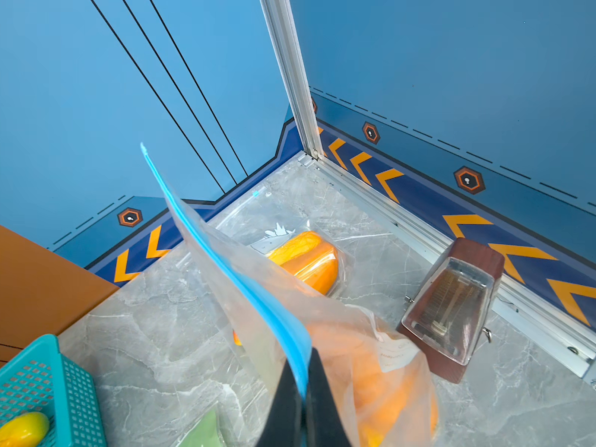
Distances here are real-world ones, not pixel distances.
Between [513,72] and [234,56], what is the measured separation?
0.460 metres

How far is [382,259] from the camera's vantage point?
1.477 feet

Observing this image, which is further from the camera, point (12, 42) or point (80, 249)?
point (80, 249)

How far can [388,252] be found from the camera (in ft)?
1.494

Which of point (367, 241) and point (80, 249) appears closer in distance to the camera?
point (367, 241)

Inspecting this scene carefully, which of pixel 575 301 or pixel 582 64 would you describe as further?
pixel 575 301

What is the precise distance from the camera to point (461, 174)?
37.6 centimetres

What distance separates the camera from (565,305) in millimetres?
364

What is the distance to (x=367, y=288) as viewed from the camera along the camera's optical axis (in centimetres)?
42.9

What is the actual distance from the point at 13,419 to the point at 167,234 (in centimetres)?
36.1

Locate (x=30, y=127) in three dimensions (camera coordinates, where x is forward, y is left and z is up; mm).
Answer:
(389, 408, 136)

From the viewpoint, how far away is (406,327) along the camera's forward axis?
321mm

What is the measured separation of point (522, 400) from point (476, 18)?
41.0cm

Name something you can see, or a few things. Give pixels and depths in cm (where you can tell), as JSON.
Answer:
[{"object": "brown metronome", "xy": [452, 305], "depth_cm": 24.5}, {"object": "blue zipper strip", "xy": [224, 267]}]

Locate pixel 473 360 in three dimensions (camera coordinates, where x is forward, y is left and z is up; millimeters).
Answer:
(337, -238, -172)

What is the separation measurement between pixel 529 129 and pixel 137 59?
56.7cm

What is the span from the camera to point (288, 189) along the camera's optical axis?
2.031 feet

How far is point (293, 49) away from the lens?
0.517 m
